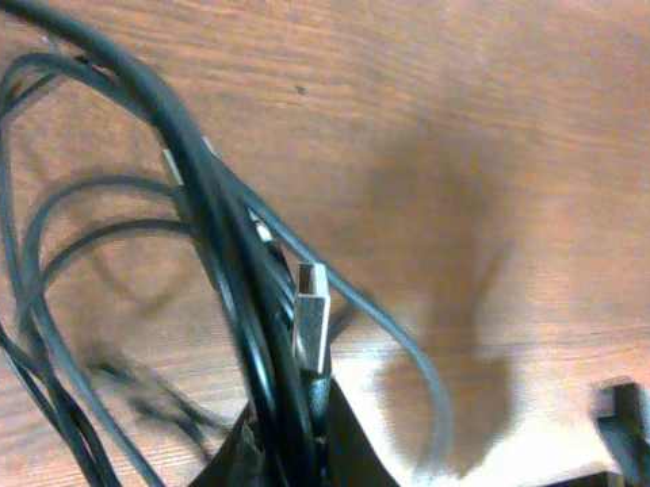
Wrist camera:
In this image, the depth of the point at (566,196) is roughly 0.344 meters.
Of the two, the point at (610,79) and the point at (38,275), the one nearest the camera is the point at (38,275).
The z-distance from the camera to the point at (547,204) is 0.335 meters.
